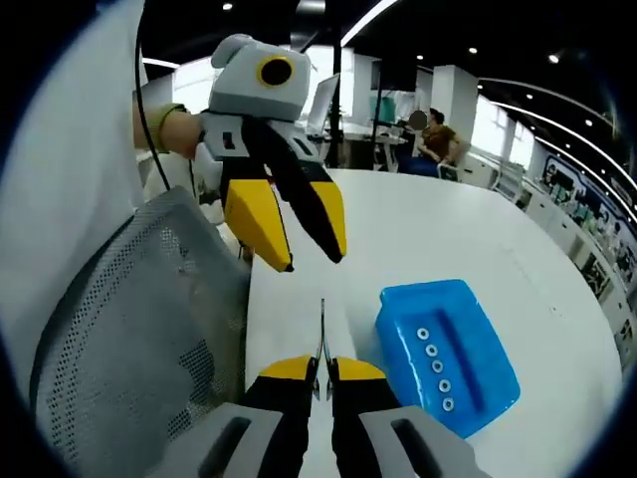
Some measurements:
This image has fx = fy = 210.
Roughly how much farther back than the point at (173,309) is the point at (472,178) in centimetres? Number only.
222.2

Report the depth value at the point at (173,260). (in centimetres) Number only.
19.2

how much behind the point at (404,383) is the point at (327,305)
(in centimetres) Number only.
10.0

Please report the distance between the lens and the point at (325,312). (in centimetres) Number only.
24.5

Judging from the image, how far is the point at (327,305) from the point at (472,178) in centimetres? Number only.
334.2

